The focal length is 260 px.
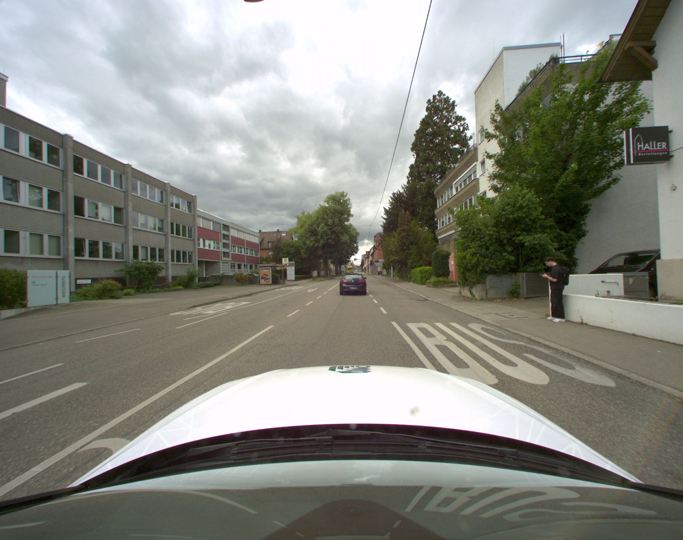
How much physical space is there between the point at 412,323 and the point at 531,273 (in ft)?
24.7

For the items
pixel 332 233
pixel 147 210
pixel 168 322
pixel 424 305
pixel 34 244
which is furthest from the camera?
pixel 332 233

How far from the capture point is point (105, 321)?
9.74 m

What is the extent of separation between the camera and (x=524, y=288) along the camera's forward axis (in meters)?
11.1

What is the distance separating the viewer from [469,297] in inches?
496

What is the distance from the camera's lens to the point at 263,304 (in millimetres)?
13089

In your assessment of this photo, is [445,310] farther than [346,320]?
Yes

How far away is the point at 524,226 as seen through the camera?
418 inches

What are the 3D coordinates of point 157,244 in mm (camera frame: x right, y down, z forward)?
(-20478, -2556, 27802)

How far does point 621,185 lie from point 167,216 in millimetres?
37946

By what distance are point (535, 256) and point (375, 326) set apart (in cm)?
890

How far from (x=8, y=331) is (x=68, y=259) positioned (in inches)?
603

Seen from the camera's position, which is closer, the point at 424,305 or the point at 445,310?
the point at 445,310

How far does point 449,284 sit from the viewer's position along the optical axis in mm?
18905

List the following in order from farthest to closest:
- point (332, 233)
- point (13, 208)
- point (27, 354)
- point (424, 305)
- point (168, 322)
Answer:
point (332, 233), point (13, 208), point (424, 305), point (168, 322), point (27, 354)

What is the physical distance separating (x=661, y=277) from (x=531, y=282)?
4.11m

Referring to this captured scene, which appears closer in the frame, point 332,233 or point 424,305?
point 424,305

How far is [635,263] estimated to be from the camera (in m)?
10.3

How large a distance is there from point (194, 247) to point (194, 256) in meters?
1.23

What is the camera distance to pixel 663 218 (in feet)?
23.4

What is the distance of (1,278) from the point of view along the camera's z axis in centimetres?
1241

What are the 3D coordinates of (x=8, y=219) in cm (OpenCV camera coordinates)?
(-2110, -300, 1596)

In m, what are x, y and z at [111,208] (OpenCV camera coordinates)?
(-21.89, -5.54, 23.81)
